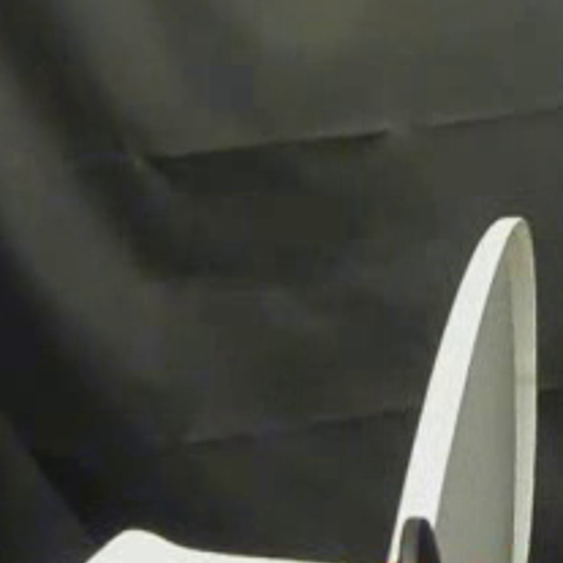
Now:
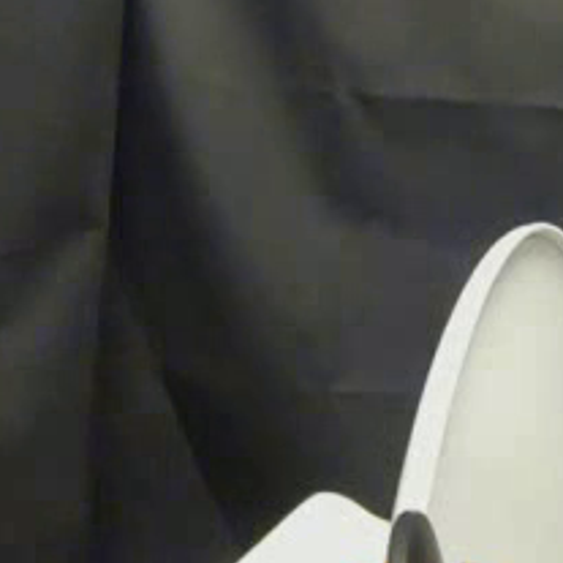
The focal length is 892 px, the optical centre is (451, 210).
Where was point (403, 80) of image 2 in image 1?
[194, 133]
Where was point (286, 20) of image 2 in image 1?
[76, 94]
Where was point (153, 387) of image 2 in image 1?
[33, 462]
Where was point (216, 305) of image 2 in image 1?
[69, 376]
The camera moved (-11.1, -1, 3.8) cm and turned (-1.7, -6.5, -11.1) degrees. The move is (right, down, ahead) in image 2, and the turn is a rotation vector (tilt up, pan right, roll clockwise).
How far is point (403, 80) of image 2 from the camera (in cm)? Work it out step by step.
Same point in image 1: (194, 133)
Lens distortion: too large to triangulate
Depth ≈ 106.5 cm
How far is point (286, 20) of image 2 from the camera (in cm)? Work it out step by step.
Same point in image 1: (76, 94)
Lens distortion: too large to triangulate
Depth ≈ 106.6 cm
